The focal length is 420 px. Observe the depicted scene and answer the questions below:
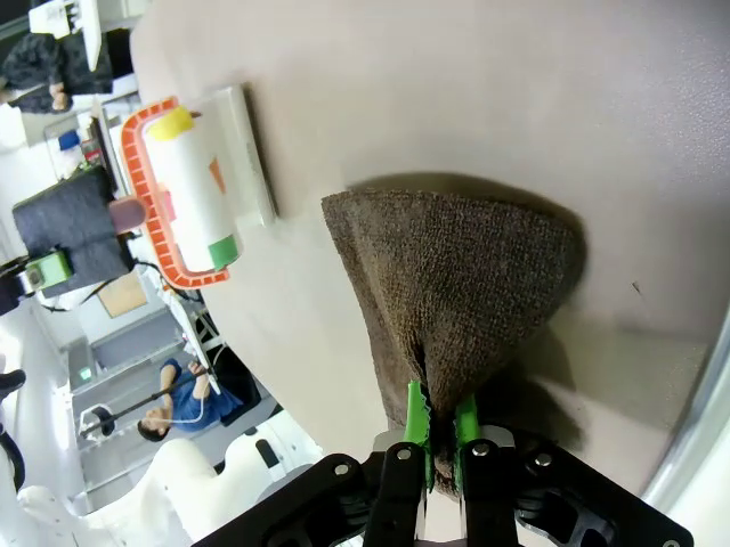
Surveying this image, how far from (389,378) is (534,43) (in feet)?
0.56

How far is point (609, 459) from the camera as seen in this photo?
140 mm

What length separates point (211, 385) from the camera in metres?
2.24

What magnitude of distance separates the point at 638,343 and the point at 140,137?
28.1 centimetres

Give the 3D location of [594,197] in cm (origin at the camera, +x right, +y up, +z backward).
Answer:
(7.1, 2.7, -10.9)

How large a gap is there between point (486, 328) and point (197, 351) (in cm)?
223.3

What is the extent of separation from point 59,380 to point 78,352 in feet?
2.57

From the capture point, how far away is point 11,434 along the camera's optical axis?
2428 mm

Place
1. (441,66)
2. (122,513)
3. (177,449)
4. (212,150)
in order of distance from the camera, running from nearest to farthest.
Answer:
(441,66) → (212,150) → (122,513) → (177,449)

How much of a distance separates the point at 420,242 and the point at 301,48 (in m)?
0.13

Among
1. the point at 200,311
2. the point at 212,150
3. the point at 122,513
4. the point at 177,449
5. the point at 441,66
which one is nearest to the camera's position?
the point at 441,66

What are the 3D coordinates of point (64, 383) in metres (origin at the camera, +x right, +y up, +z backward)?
(-3.912, -1.297, -4.468)

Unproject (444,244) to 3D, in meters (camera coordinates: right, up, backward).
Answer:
(0.029, 0.014, -0.140)

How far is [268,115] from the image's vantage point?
0.823ft

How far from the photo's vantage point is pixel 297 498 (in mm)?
85

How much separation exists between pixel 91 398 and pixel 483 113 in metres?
5.58

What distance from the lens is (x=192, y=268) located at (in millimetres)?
271

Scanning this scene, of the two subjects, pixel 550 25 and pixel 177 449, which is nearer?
pixel 550 25

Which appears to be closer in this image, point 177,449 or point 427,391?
point 427,391

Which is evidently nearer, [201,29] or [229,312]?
[201,29]

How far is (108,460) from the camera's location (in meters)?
3.51

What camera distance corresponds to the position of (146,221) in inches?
10.01

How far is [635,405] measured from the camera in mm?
122
